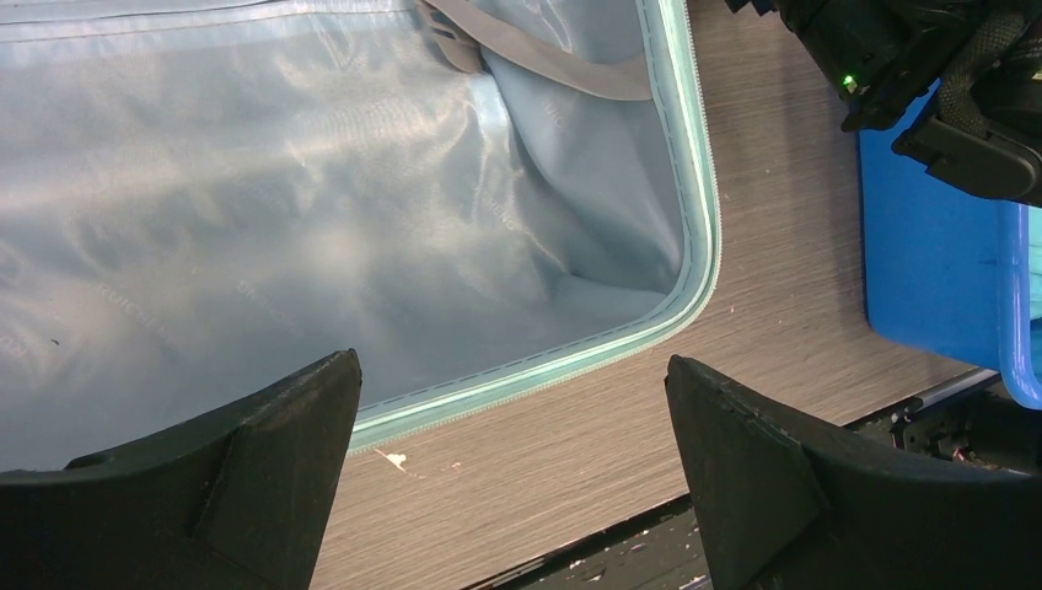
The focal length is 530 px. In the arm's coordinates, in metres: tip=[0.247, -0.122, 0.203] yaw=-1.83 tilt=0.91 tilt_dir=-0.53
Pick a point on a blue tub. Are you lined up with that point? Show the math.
Blue tub: at (945, 239)
Going straight down, the gripper lands at: (417, 324)
Error right in the image ~ 0.358 m
Error up in the image ~ 0.057 m
Image right, in the arm's axes = (cos(yaw), sin(yaw)) = (cos(-1.83), sin(-1.83)) = (-0.256, -0.967)
Image up, in the arm's axes = (-sin(yaw), cos(yaw)) = (0.967, -0.256)
Move = error right * image right + error up * image up = 0.358 * (-0.256, -0.967) + 0.057 * (0.967, -0.256) = (-0.037, -0.361) m
Goal = tip + move = (0.247, -0.122) + (-0.037, -0.361) = (0.210, -0.483) m
Length of the move = sqrt((-0.037)**2 + (-0.361)**2) = 0.363 m
Lined up (within 0.02 m)? 0.363 >= 0.02, so no
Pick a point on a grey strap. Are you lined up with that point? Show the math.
Grey strap: at (610, 80)
Going straight down, the gripper lands at: (417, 324)
Error right in the image ~ 0.086 m
Error up in the image ~ 0.127 m
Image right, in the arm's axes = (cos(yaw), sin(yaw)) = (cos(-1.83), sin(-1.83)) = (-0.256, -0.967)
Image up, in the arm's axes = (-sin(yaw), cos(yaw)) = (0.967, -0.256)
Move = error right * image right + error up * image up = 0.086 * (-0.256, -0.967) + 0.127 * (0.967, -0.256) = (0.101, -0.116) m
Goal = tip + move = (0.247, -0.122) + (0.101, -0.116) = (0.348, -0.238) m
Length of the move = sqrt(0.101**2 + (-0.116)**2) = 0.154 m
Lined up (within 0.02 m)? 0.154 >= 0.02, so no
